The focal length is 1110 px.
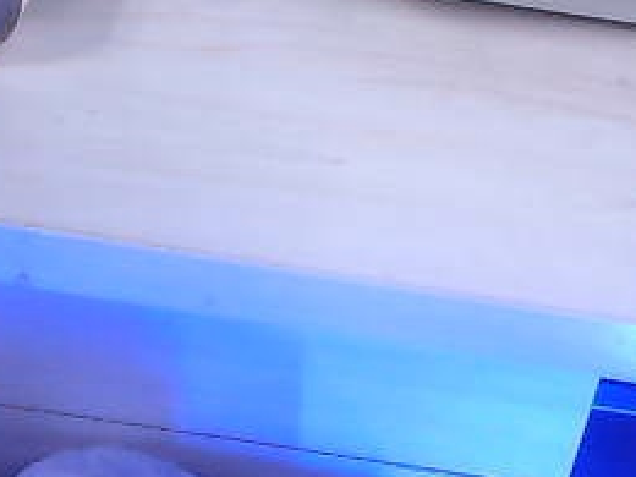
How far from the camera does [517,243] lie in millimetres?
346

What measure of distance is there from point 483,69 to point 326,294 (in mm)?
129

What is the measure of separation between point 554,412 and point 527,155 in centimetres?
25.6

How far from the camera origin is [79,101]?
1.254 ft

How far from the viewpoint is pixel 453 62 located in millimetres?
416

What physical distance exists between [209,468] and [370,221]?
0.35 meters

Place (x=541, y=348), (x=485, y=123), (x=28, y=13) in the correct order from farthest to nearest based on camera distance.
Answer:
(x=28, y=13), (x=485, y=123), (x=541, y=348)

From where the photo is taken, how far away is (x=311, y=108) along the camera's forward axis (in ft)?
1.28

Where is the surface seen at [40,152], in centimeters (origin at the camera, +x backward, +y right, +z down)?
(-36.2, -8.8, -2.8)

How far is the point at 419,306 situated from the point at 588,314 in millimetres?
50

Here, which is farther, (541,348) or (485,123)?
(485,123)

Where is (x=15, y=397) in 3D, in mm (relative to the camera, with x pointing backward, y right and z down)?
(-641, -165, 86)

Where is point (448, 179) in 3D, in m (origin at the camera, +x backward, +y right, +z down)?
(-0.366, 0.043, -0.019)

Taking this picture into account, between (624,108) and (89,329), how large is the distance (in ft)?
1.05

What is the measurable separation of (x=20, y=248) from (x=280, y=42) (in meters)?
0.13

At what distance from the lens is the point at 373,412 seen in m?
0.61

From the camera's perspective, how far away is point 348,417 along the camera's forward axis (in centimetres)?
61.8

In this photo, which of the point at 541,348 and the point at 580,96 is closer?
the point at 541,348

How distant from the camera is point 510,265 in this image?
0.34 meters

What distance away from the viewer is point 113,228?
0.34 m

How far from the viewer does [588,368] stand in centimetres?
33.6

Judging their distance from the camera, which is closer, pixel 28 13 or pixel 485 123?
pixel 485 123

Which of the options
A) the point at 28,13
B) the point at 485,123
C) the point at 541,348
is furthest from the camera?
the point at 28,13
